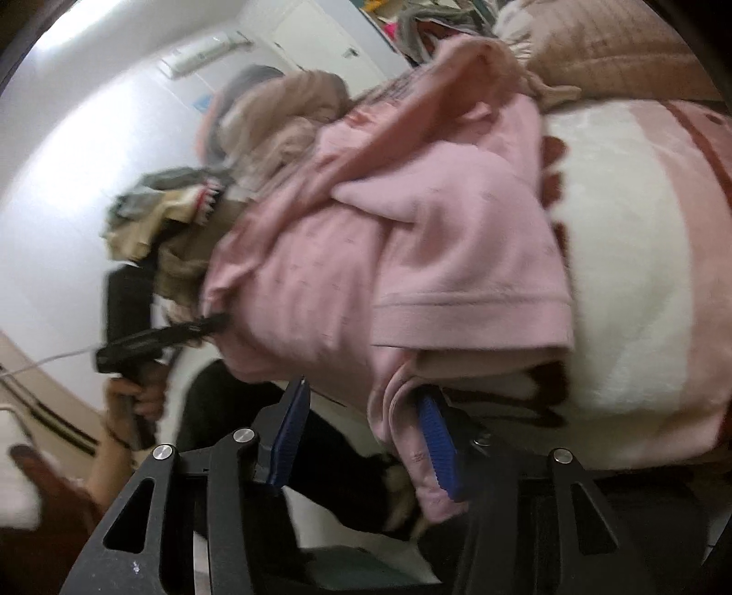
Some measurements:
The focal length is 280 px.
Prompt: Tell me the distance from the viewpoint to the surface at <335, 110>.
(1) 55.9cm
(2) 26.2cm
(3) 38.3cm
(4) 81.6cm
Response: (4) 81.6cm

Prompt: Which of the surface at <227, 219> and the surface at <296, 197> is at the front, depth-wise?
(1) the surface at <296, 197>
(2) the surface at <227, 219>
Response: (1) the surface at <296, 197>

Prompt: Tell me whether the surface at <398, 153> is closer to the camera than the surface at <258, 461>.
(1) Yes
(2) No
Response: (2) No

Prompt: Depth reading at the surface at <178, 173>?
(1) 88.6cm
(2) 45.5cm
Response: (2) 45.5cm

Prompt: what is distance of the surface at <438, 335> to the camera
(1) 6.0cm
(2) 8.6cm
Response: (2) 8.6cm

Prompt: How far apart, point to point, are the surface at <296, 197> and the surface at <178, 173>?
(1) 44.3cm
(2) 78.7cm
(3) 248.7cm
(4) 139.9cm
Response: (1) 44.3cm

